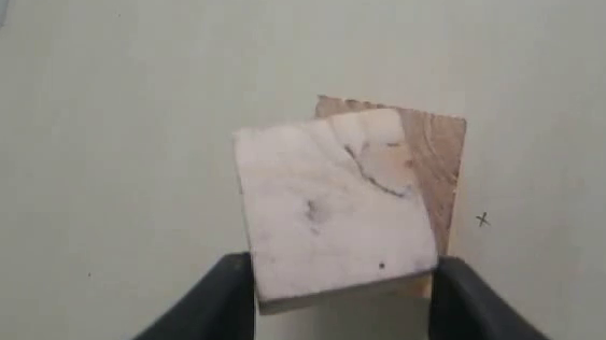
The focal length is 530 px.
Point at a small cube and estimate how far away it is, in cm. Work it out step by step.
Location: (336, 214)
Endpoints: (245, 222), (420, 195)
Span in the image = √((420 - 245)² + (222 - 195)²) = 177 px
Real span ≈ 3.9 cm
Distance = focal length × real span / span in the image = 530 × 3.9 / 177 = 11.7 cm
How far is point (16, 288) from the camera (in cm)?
36.7
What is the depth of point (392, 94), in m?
0.360
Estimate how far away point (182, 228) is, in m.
0.360
